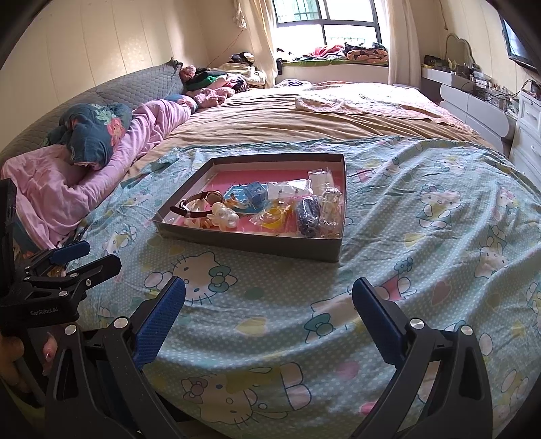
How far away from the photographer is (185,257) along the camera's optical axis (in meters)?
0.291

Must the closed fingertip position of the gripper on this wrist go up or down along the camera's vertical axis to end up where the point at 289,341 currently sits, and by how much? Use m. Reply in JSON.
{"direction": "down", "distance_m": 0.080}

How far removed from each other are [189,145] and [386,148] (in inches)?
26.99

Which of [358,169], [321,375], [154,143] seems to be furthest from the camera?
[154,143]

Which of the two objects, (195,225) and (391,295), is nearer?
(391,295)

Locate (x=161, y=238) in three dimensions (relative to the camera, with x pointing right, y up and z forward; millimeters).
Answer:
(-196, -30, 341)

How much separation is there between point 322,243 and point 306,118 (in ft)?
2.067

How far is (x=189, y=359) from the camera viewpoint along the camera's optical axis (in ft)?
0.566

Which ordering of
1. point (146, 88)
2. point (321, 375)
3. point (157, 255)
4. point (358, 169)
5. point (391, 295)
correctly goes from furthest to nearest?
point (146, 88) > point (358, 169) > point (157, 255) > point (391, 295) > point (321, 375)

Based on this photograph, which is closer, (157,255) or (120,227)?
(157,255)

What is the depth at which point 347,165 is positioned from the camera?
397mm

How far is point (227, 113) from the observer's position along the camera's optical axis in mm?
1033

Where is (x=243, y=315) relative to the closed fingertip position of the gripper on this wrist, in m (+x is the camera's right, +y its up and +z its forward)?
(-0.029, -0.066, 0.082)

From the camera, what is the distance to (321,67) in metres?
2.120

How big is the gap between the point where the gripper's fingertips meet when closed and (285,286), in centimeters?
11.1

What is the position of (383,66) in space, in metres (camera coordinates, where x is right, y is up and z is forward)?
(1.483, 2.013, 1.788)

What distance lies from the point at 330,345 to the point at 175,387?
0.175 m

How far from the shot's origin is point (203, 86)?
1.752 m

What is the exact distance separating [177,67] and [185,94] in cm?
35.7

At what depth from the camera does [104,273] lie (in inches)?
4.91

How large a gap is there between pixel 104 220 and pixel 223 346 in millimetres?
491

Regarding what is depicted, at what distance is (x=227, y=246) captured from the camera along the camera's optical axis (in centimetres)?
29.1

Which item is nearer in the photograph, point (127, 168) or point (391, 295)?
point (391, 295)

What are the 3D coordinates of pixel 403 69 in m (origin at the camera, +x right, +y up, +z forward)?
(1.675, 1.909, 1.630)

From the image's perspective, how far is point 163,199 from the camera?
45.6 centimetres

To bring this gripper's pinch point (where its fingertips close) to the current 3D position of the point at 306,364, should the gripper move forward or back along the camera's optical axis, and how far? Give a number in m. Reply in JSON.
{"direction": "forward", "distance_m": 0.025}

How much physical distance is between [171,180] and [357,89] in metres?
1.237
